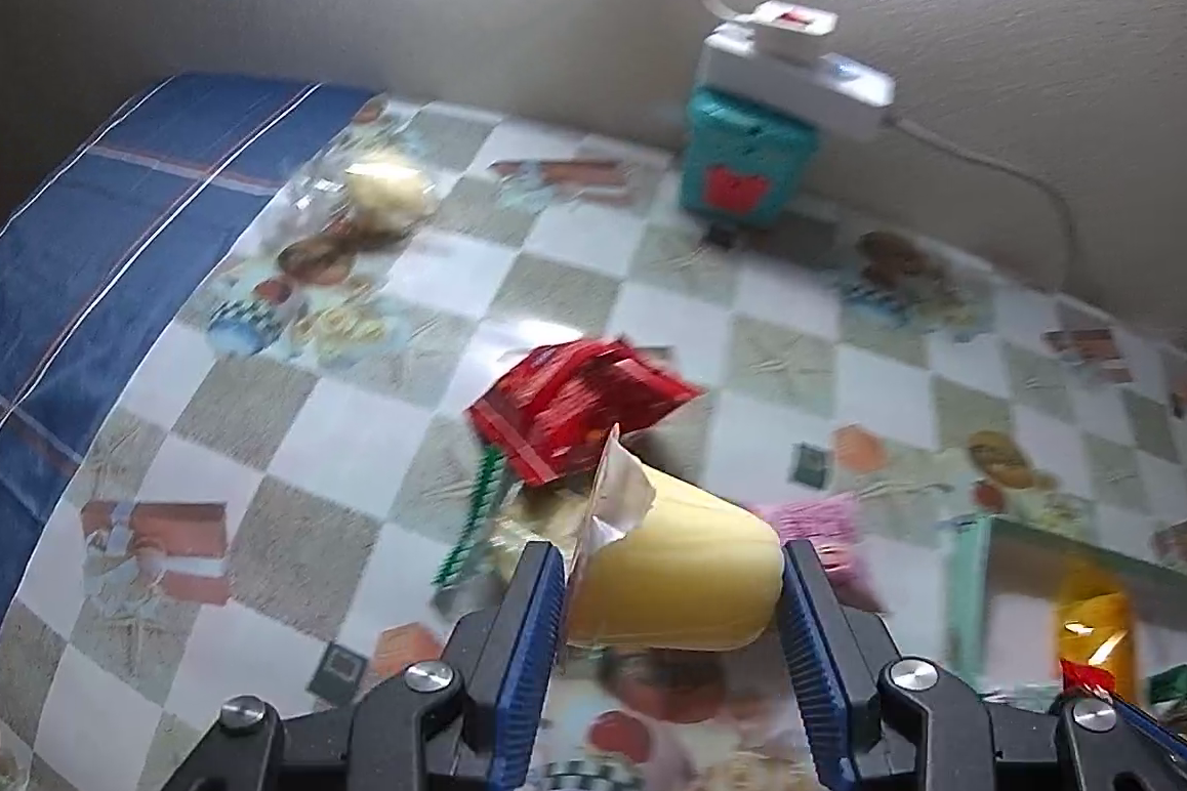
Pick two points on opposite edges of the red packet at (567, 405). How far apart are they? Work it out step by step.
Actual span ≈ 7.7 cm
Edges: (500, 451), (643, 354)
Span in pixels = √((643 - 500)² + (451 - 354)²) = 173 px
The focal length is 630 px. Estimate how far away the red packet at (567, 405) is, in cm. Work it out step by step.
Depth = focal length × actual span / span in pixels = 630 × 7.7 / 173 = 28.0 cm
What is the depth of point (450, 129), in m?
0.420
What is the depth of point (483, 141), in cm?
41.9
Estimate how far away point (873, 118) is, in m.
0.333
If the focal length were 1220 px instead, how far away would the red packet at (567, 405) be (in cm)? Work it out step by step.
Depth = focal length × actual span / span in pixels = 1220 × 7.7 / 173 = 54.3 cm
